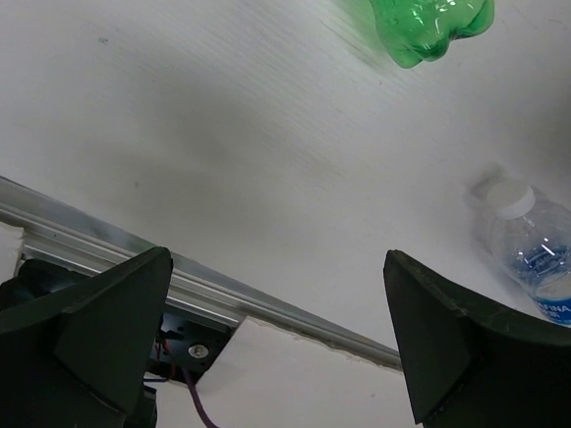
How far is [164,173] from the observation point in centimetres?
30.3

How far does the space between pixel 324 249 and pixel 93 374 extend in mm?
268

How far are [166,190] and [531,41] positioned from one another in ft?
0.953

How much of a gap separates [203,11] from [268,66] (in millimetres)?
53

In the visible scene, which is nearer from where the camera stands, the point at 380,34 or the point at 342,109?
the point at 380,34

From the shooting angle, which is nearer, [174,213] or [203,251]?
[174,213]

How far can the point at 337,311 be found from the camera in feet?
1.278

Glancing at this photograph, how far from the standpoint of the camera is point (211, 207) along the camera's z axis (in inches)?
12.63

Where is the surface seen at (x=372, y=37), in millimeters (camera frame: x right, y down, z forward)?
(60, -120, 260)

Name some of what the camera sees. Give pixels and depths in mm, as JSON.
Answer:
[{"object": "white-capped labelled bottle", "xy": [545, 267], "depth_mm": 318}]

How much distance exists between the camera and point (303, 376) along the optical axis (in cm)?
43.0

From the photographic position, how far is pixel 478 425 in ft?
0.253

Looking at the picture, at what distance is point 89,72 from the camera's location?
0.860 ft

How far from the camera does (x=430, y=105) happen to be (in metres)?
0.286

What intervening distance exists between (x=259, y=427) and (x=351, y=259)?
0.269 metres

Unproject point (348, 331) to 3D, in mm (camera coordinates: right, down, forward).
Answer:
(67, 125, 408)

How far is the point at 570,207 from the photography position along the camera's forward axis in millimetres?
338

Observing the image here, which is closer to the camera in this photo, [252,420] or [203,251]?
[203,251]
